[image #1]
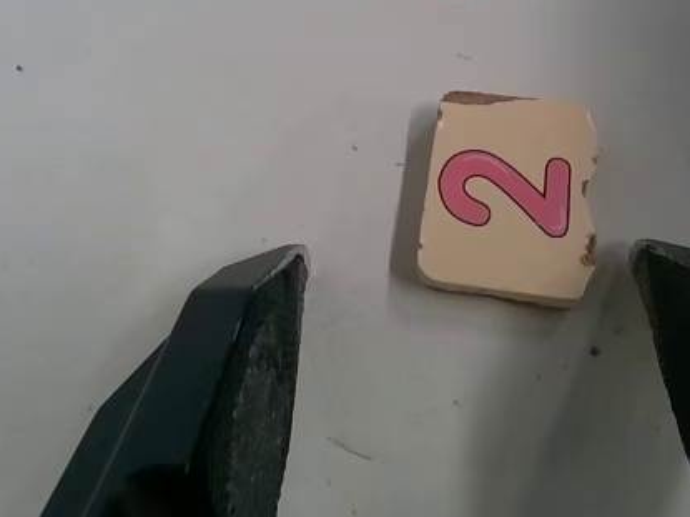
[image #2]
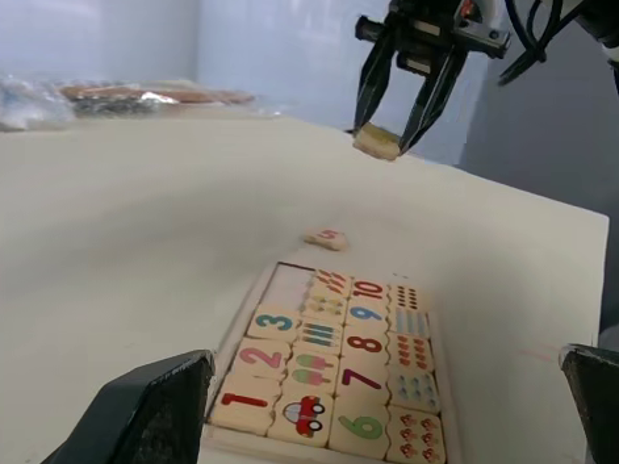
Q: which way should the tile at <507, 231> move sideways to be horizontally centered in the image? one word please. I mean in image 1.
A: left
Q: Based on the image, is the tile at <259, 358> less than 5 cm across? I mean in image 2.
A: Yes.
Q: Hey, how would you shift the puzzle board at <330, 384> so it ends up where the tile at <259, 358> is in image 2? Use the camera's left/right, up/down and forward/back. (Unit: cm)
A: left by 3.8, up by 1.3, forward by 0.7
